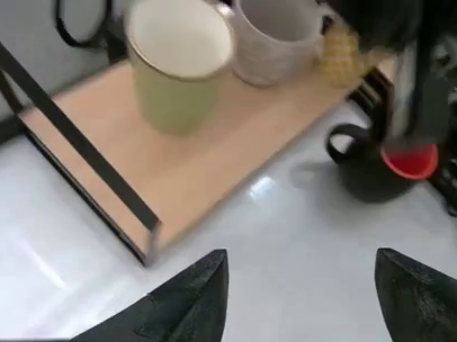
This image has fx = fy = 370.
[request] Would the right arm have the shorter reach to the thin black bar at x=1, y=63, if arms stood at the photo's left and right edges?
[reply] No
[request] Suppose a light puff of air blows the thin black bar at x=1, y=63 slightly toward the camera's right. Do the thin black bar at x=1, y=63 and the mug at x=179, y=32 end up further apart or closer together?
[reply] Closer together
